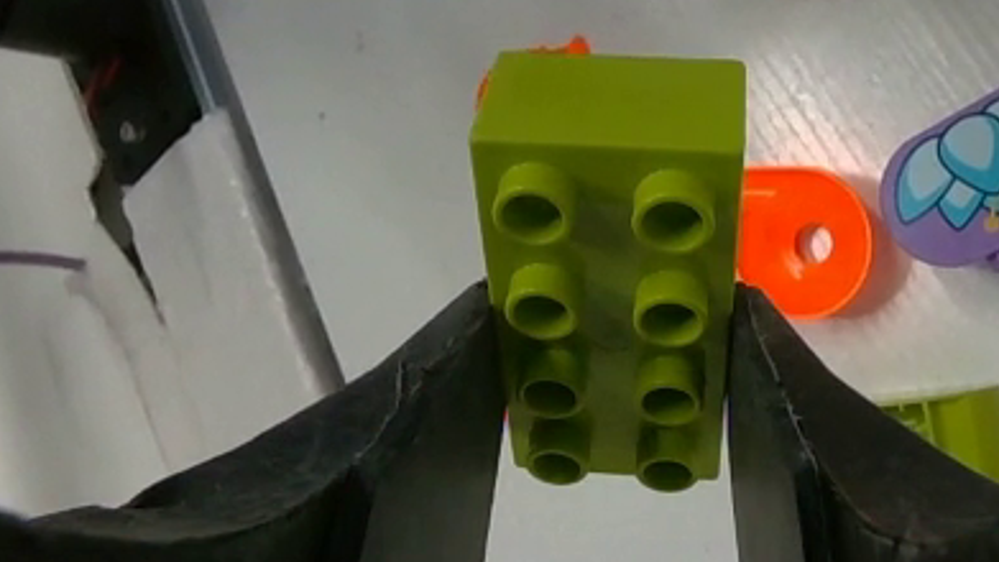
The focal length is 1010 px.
Suppose the green brick at pixel [969, 422] and the lime-green brick at pixel [606, 159] swapped positions. From the camera's view, which side of the lime-green brick at pixel [606, 159] would the green brick at pixel [969, 422] sit on, right or left? Answer: Left.
Someone named the side of the lime-green brick at pixel [606, 159] that the green brick at pixel [969, 422] is on and got it right. Which side did they name, right or left? Answer: Right.
